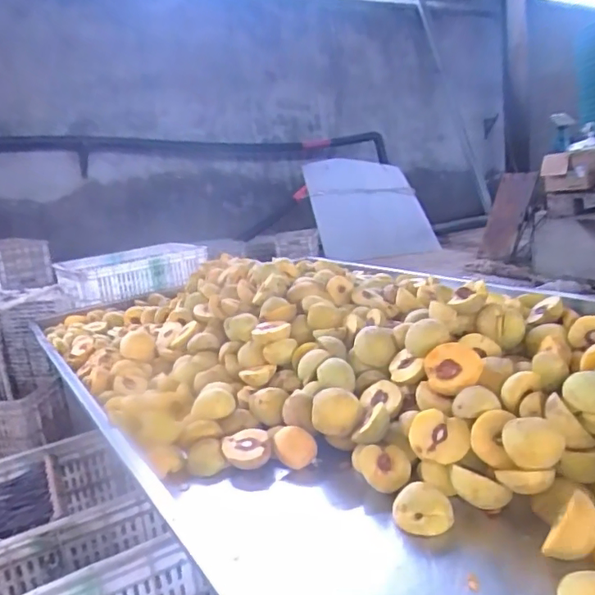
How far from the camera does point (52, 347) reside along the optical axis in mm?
1278

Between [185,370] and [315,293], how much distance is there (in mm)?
297

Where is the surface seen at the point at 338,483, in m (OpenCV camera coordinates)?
(0.055, 0.250, 0.732)

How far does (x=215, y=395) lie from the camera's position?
2.830 ft

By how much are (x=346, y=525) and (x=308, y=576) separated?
8.8 centimetres

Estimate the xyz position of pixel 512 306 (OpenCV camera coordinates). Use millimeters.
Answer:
(352, 14, 891)

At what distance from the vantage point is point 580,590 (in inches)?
18.90

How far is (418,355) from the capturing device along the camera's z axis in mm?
822

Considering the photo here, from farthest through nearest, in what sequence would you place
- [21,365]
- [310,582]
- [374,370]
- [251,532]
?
[21,365] > [374,370] > [251,532] > [310,582]

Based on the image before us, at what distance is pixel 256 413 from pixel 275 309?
0.246 meters

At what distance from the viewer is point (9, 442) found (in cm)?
149.0

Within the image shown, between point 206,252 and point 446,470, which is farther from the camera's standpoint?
point 206,252

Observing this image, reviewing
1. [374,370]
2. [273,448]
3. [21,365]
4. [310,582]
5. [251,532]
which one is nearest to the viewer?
[310,582]

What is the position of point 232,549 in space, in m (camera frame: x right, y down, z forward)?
(-0.073, 0.283, 0.611)

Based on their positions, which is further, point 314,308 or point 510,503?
point 314,308

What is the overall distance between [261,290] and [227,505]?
1.626 feet

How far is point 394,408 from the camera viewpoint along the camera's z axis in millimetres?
787

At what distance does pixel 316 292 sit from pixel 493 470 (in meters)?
0.540

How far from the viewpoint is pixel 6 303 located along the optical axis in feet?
5.140

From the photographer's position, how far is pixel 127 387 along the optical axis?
1039mm

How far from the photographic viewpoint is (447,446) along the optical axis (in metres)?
0.666

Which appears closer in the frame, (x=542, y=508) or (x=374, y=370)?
(x=542, y=508)

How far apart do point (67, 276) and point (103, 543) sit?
3.415 feet
